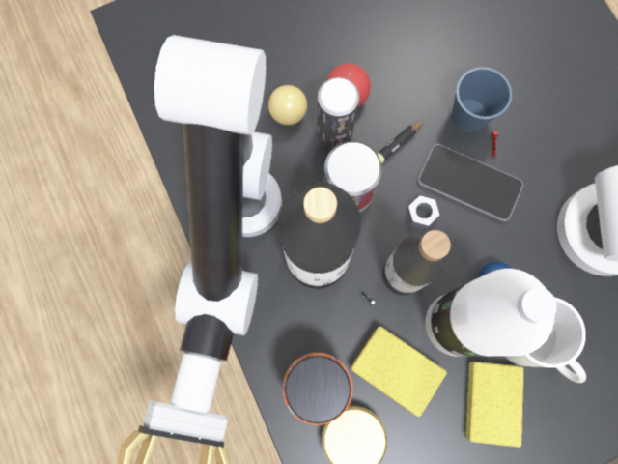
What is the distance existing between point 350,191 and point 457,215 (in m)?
0.20

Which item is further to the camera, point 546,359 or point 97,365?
point 97,365

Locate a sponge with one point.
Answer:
(398, 370)

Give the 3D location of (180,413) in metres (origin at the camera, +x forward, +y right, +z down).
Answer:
(0.666, -0.144, 0.202)

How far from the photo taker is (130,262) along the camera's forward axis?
1515 millimetres

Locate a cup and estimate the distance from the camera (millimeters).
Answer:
(480, 99), 891 millimeters

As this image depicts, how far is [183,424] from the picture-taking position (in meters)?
0.67

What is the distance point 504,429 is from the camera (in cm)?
77.4

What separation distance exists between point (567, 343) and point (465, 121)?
33.2 centimetres

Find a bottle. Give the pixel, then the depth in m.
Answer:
(319, 233), 0.581 m

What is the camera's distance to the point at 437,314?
2.474ft

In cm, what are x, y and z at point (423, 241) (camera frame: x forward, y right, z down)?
(62.4, 12.0, 1.0)

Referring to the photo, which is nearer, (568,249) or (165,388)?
(568,249)

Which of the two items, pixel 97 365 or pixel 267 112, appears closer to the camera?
pixel 267 112

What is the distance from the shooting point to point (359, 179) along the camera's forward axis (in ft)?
2.51

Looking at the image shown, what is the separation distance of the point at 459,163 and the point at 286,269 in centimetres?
29.6

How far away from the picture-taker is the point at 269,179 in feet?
2.77

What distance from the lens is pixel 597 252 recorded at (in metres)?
0.82

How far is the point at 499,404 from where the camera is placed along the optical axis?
780 mm

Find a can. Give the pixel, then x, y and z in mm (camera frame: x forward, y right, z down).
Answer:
[354,171], at (766, 59, -78)

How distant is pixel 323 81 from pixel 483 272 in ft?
1.21
